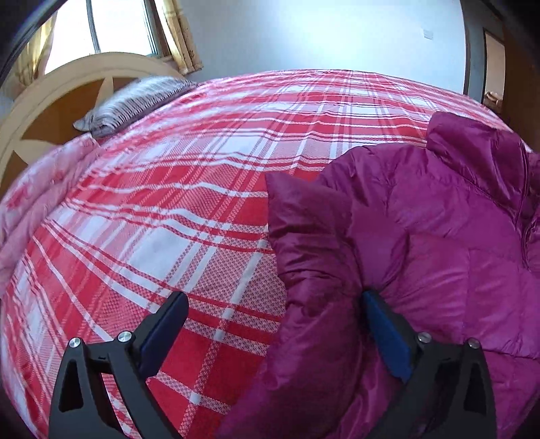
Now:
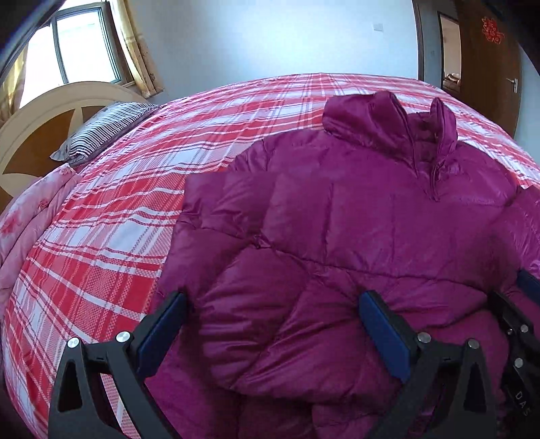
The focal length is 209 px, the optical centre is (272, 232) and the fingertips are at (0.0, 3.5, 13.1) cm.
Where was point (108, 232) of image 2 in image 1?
[130, 236]
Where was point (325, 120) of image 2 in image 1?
[435, 139]
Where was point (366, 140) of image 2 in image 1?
[478, 179]
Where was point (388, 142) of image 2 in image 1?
[505, 191]
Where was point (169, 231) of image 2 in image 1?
[228, 258]
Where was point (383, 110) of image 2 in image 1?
[508, 153]
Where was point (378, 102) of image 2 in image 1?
[504, 143]
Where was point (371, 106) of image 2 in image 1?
[494, 143]
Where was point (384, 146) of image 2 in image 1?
[501, 196]
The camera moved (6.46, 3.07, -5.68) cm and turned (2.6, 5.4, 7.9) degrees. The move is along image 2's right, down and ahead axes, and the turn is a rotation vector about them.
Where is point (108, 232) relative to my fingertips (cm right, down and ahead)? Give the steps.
Same point in image 1: (130, 236)
Lens distortion: too large to triangulate
Estimated depth: about 20.9 cm
Right of the camera: about -21.4 cm
Down from the camera: about 0.0 cm
Offset = (right, down, depth) - fingertips = (-21.4, 0.0, 20.9) - (0.0, 3.5, 13.1) = (-21.4, -3.5, 7.8) cm
Between the fingers? no
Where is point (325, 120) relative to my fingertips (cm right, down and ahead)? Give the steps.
Same point in image 1: (435, 139)
Lens distortion: too large to triangulate
Estimated depth: about 20.2 cm
Right of the camera: about 5.9 cm
Down from the camera: about -12.3 cm
Offset = (right, down, depth) - fingertips = (5.9, -12.3, 20.2) - (0.0, 3.5, 13.1) = (5.9, -15.8, 7.1) cm
Between the fingers? no
